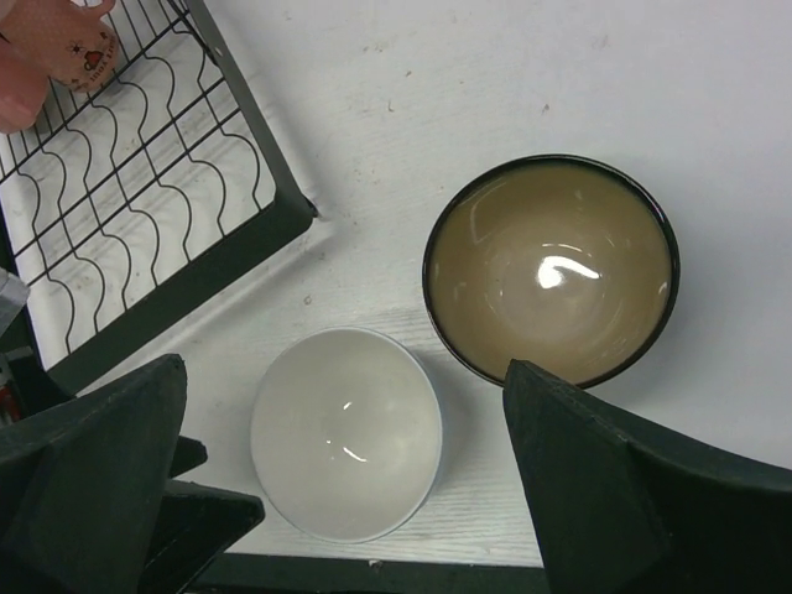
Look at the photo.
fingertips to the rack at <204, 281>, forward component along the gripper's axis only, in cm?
16.7

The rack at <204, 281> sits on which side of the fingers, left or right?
left

